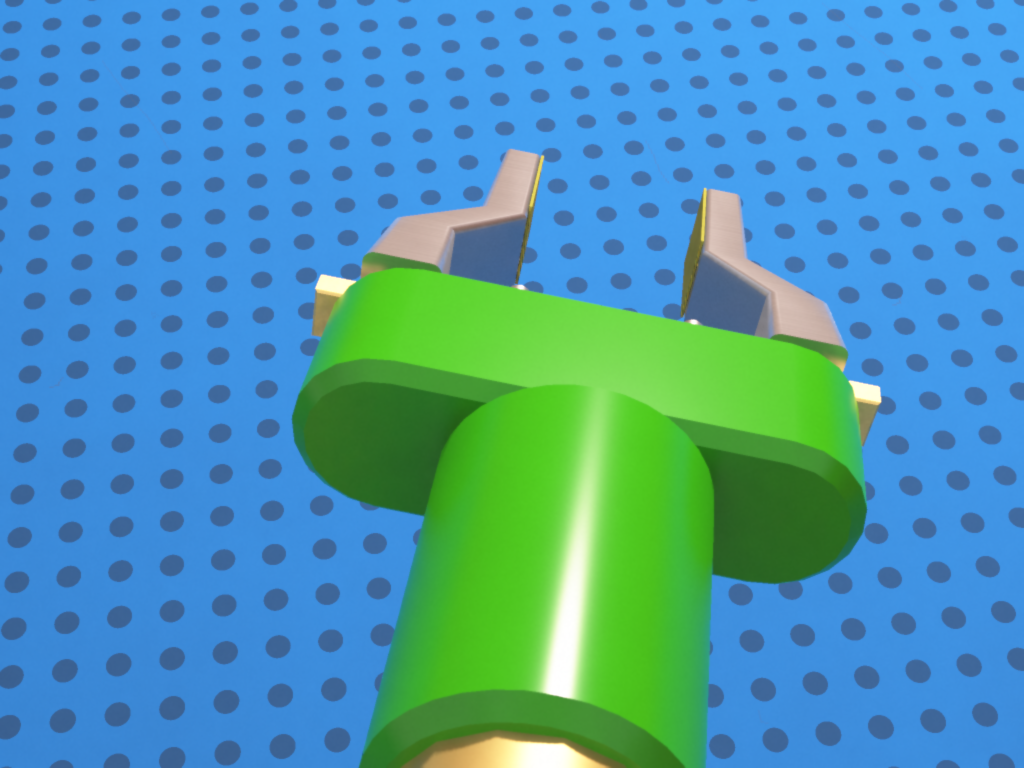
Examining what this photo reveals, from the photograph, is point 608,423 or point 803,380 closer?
point 608,423

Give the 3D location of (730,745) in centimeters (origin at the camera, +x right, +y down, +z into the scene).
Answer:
(8.3, 13.8, 57.7)

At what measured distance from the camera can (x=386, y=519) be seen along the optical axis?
2.071ft

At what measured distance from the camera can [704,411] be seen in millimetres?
265

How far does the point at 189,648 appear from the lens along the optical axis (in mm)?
597

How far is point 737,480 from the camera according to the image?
265mm

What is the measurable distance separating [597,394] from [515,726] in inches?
2.73

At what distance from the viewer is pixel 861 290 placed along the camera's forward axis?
0.704 m

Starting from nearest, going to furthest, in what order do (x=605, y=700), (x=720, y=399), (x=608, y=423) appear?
(x=605, y=700)
(x=608, y=423)
(x=720, y=399)

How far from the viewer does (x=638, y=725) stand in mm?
201

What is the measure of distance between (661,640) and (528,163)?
5.94 inches

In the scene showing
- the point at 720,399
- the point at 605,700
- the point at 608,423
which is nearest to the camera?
the point at 605,700

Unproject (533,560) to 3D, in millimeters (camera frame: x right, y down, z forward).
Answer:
(3, 26, 220)

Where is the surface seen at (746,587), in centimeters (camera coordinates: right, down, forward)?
(9.5, 8.3, 61.5)

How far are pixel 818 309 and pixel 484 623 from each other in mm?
125

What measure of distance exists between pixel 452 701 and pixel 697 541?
0.057m

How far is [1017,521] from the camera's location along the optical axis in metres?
0.634

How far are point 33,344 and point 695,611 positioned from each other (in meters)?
0.515

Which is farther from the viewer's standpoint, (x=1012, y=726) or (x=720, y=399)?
(x=1012, y=726)

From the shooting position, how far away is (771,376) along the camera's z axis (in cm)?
27.6

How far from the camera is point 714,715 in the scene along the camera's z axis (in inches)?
22.97

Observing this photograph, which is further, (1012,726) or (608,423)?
(1012,726)

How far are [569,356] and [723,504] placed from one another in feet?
0.125
